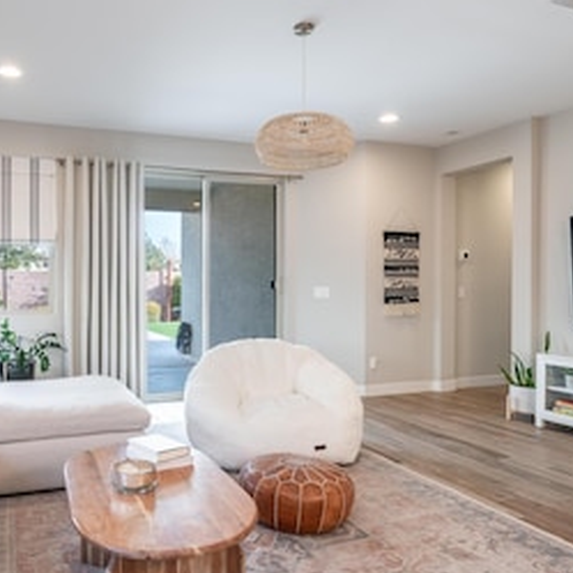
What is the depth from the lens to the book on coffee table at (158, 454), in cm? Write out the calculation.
Edge pixels: (127, 440), (190, 463)
True size parallel to the image plane ~ 28.1 cm
Apparent size = sqrt((190 - 127)**2 + (463 - 440)**2) = 67 px
Focal length ~ 550 px
Distance from the camera = focal length * true size / apparent size = 550 * 28.1 / 67 = 230.7 cm
